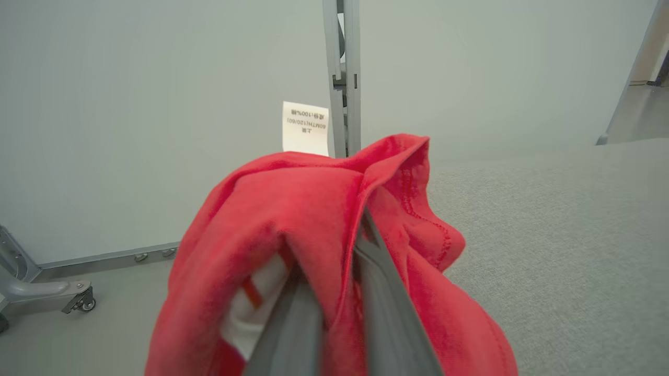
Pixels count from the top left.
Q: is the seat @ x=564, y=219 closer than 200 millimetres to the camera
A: No.
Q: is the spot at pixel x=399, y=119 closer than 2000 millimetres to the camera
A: Yes.
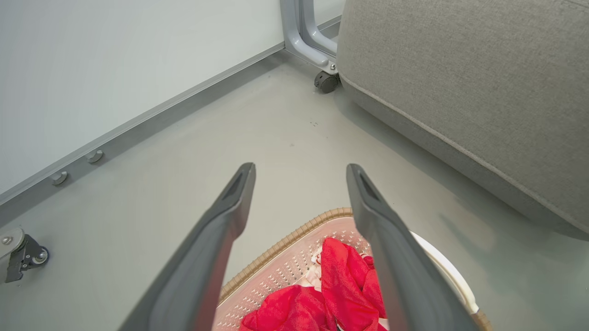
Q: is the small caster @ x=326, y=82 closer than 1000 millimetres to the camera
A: Yes.
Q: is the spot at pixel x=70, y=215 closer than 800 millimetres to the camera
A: Yes.
